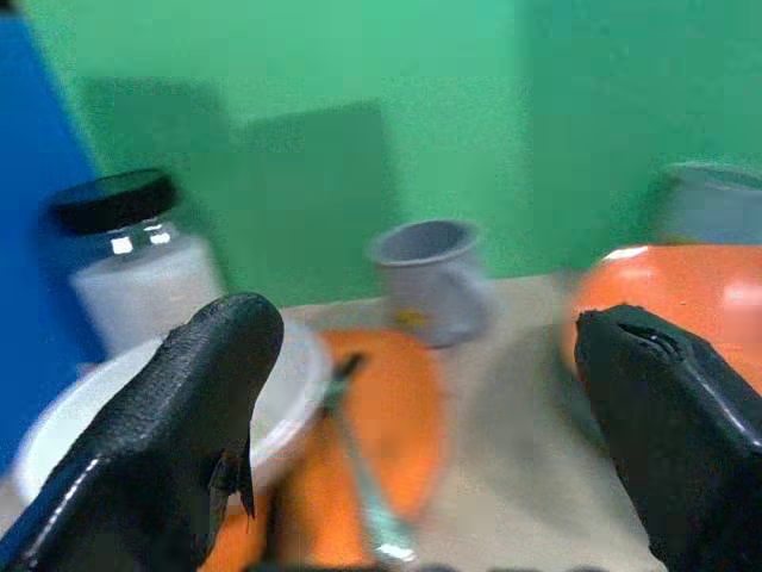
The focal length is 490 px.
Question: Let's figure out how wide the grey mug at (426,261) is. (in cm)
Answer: 7.2

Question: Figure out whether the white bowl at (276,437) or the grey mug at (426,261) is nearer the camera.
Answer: white bowl

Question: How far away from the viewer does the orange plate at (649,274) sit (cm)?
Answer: 33.1

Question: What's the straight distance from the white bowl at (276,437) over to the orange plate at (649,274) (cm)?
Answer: 26.4

